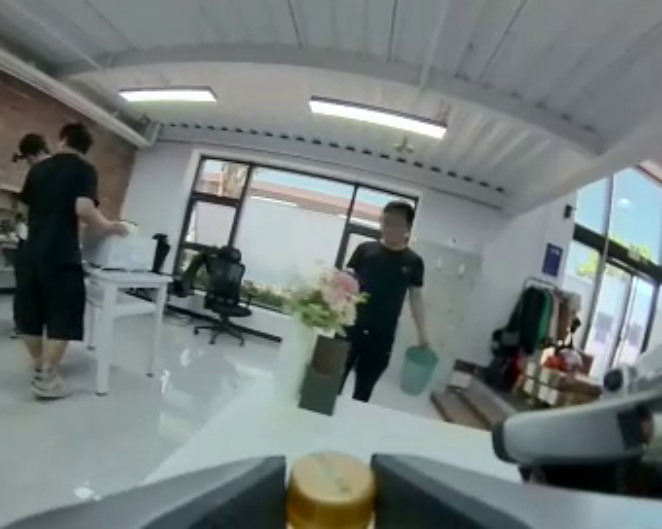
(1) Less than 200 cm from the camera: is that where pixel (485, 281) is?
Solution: No
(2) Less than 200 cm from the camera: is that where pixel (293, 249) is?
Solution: No
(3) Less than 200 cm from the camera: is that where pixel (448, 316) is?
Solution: No
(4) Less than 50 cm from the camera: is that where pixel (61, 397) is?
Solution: No
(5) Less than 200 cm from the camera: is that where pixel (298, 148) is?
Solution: No
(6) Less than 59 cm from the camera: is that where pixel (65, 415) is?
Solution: No
